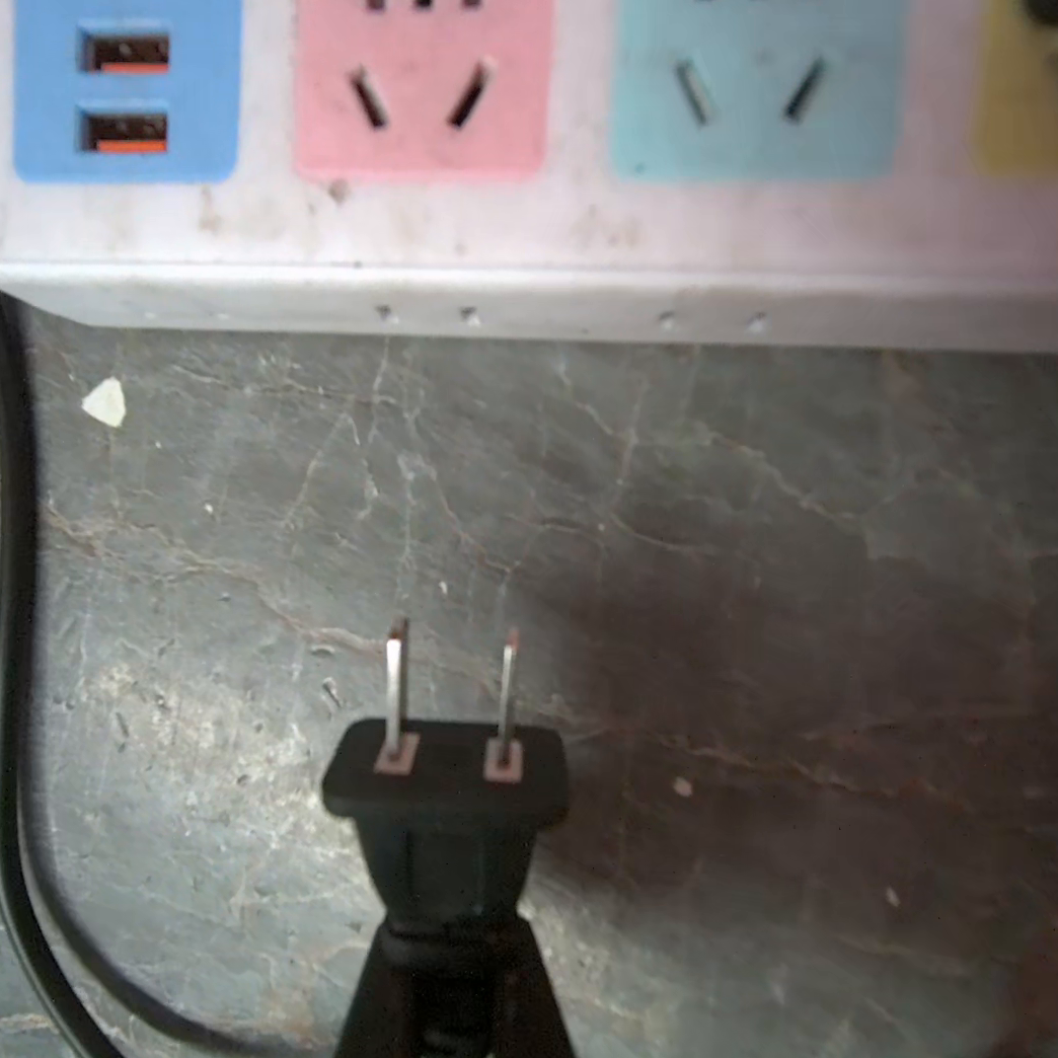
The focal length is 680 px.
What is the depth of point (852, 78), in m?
0.082
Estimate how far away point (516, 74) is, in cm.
8.7
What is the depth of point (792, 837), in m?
0.118
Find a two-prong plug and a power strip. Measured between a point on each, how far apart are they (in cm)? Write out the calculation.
Two-prong plug: pixel (448, 795), depth ≈ 7.5 cm
Power strip: pixel (597, 161), depth ≈ 8.7 cm
Gap in the image plane ≈ 7.4 cm
Depth gap = 8.7 - 7.5 = 1.2 cm
Total distance = sqrt(gap in the image plane^2 + depth gap^2) = sqrt(7.4^2 + 1.2^2) = 7.5 cm
